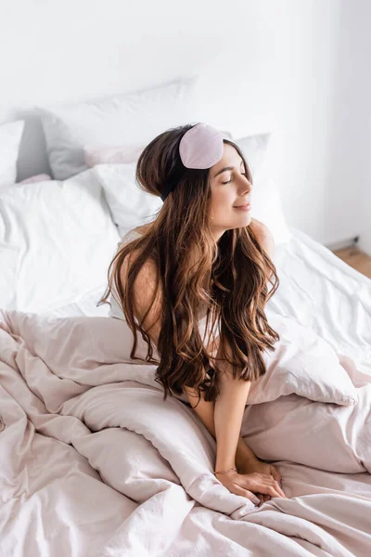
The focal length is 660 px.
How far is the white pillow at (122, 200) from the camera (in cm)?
207.2
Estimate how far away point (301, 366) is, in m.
1.433
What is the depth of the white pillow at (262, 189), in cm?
225.0
